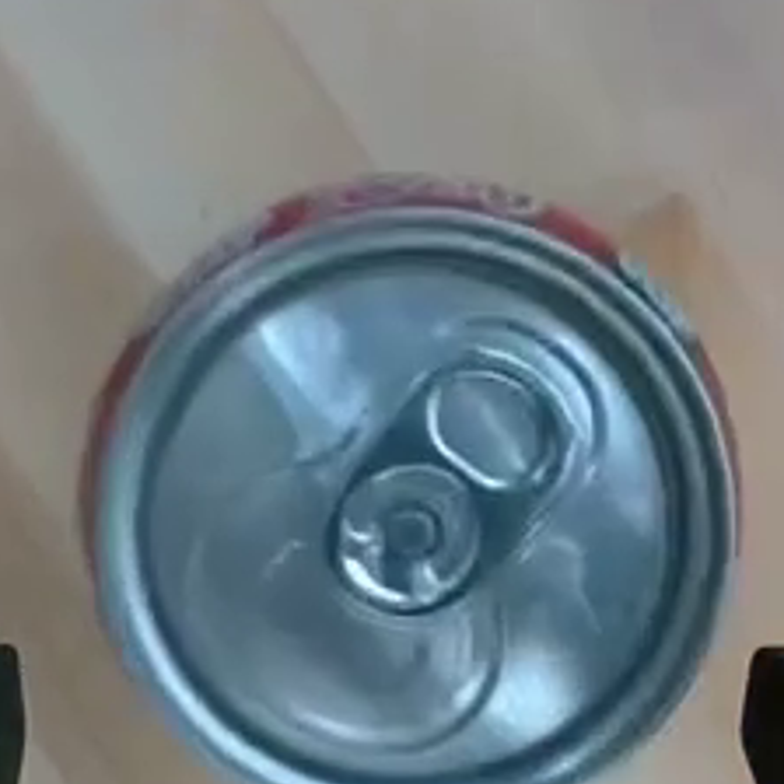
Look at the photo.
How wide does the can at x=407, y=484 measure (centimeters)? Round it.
Approx. 6 cm
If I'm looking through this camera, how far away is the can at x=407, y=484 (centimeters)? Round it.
Approx. 10 cm
